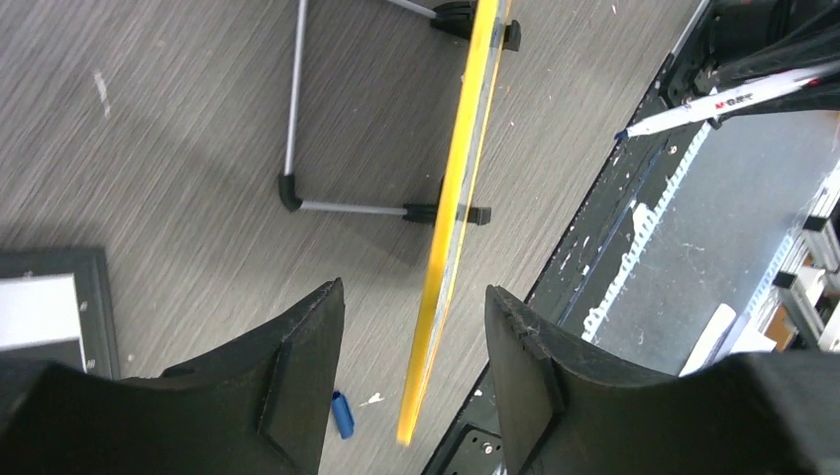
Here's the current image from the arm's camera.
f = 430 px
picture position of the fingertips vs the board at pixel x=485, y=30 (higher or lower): lower
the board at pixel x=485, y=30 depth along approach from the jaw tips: 2.0 inches
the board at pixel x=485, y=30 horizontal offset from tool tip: right by 0.9 inches
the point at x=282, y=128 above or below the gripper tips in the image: above
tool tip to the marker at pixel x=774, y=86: 7.5 inches
